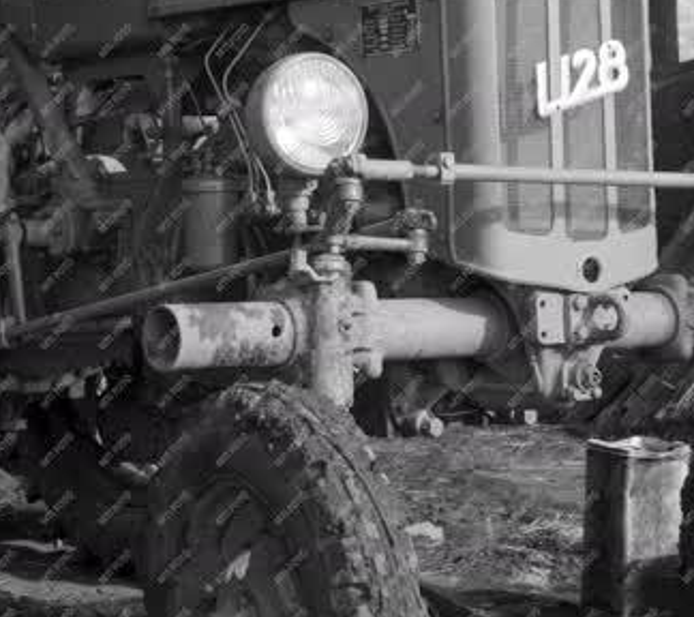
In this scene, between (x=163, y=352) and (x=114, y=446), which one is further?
(x=114, y=446)

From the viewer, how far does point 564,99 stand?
11.5 feet

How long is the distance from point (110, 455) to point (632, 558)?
4.78ft

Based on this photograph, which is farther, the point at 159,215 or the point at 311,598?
the point at 159,215

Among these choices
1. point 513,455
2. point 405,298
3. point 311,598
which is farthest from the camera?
point 513,455

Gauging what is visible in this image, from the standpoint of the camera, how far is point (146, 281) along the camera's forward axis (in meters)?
3.91

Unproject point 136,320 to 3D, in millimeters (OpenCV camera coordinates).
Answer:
(-484, 27, 3769)

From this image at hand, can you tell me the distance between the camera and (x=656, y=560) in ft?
14.0

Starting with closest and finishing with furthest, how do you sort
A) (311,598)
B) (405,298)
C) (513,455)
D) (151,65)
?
(311,598)
(405,298)
(151,65)
(513,455)

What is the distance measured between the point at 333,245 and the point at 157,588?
2.24 ft

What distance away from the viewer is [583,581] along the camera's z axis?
14.3ft

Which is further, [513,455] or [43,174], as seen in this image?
[513,455]

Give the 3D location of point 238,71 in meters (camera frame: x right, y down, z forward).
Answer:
(-0.25, -0.55, 3.83)

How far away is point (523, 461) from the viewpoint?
663 centimetres

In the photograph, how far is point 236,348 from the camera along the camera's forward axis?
9.45 feet

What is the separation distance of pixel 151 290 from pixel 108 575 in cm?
170

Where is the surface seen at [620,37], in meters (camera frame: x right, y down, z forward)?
(0.61, -0.60, 3.69)

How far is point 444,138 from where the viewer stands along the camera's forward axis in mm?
3450

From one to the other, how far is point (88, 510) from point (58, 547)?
0.50 m

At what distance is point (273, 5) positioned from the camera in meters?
3.74

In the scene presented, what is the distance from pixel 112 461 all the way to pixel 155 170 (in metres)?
1.08

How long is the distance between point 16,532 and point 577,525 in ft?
6.07

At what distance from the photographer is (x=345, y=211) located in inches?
115
